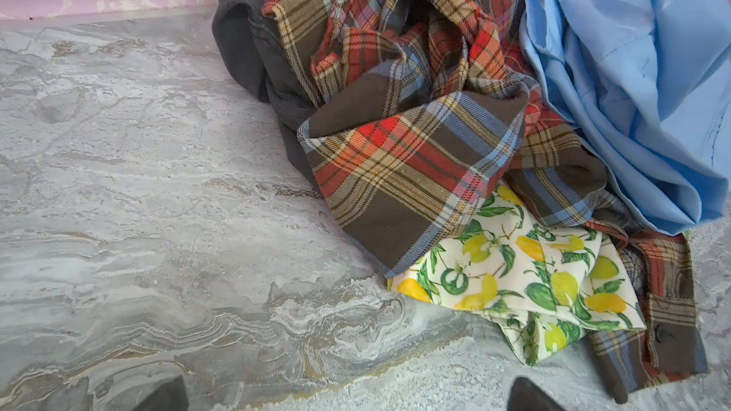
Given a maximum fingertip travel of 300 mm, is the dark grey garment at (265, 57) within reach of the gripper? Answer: Yes
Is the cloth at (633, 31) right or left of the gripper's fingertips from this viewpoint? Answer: Right
